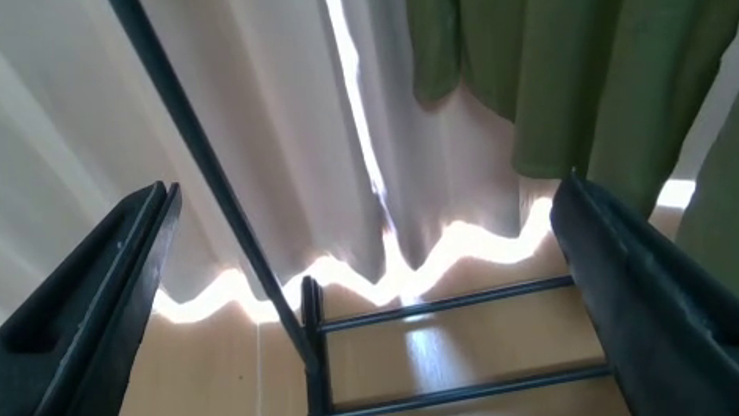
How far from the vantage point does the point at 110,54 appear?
61.8 cm

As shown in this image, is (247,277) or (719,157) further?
(247,277)

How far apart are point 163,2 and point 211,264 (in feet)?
1.686

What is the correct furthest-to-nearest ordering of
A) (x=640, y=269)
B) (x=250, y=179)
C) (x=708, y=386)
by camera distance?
(x=250, y=179) → (x=640, y=269) → (x=708, y=386)

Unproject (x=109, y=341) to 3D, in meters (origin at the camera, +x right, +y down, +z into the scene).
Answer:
(-0.058, 0.030, 0.110)

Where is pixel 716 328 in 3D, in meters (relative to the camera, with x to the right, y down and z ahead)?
(0.075, 0.026, 0.117)

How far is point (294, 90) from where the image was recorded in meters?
0.686

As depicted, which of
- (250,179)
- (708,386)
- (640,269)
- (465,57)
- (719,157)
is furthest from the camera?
(250,179)

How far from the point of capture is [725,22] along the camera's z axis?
0.344 m

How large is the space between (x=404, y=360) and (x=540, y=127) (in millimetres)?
495

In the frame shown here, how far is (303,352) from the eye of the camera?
793 mm

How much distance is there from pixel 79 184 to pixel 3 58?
0.681 ft

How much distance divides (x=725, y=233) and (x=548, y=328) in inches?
21.22

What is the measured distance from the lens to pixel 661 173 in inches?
16.99

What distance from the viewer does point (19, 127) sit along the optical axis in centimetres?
64.8

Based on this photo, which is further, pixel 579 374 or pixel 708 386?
pixel 579 374

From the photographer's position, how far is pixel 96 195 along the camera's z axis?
2.404ft

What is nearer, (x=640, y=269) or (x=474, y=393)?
(x=640, y=269)

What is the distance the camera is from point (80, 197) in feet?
2.437

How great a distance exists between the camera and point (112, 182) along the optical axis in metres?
0.729

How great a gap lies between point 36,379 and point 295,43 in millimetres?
583

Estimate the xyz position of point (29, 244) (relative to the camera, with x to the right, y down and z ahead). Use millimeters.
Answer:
(-568, 60, 815)

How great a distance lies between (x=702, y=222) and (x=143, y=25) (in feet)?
1.424
